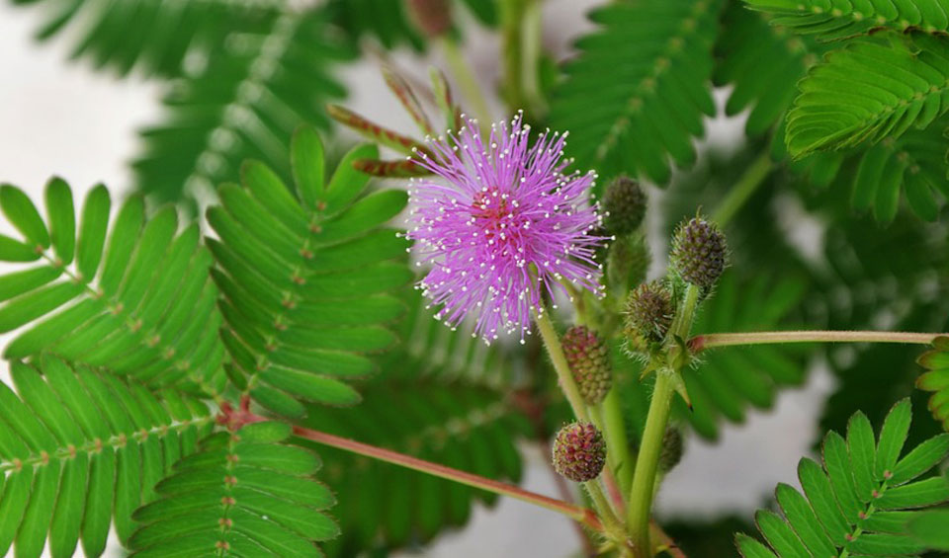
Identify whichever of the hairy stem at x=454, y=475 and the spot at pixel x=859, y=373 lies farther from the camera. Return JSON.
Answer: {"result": "spot at pixel x=859, y=373"}
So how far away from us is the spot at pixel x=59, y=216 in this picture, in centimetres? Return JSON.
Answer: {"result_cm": 16}
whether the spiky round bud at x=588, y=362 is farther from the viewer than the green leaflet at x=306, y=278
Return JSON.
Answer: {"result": false}
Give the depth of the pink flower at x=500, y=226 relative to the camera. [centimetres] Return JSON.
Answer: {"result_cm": 14}
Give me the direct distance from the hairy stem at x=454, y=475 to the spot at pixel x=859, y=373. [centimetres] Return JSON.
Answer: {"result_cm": 7}
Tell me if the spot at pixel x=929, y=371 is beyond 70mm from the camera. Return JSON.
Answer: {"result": true}
